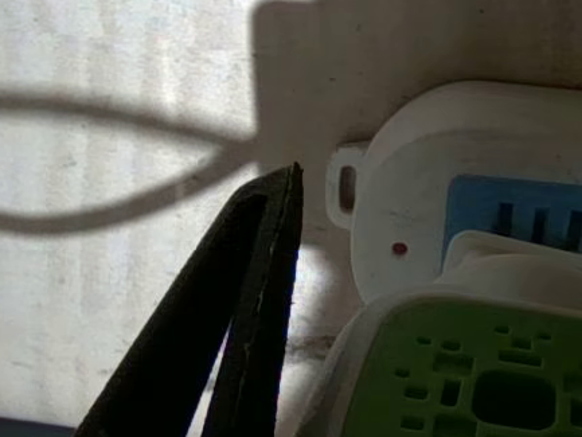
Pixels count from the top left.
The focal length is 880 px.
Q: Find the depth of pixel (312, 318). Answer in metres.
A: about 0.21 metres
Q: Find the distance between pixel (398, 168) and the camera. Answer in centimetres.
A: about 17 centimetres
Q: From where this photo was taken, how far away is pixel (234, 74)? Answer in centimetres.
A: about 19 centimetres
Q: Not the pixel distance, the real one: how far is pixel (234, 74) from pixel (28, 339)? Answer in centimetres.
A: about 10 centimetres
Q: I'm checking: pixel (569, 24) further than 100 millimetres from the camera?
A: yep
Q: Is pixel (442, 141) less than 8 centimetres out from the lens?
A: nope
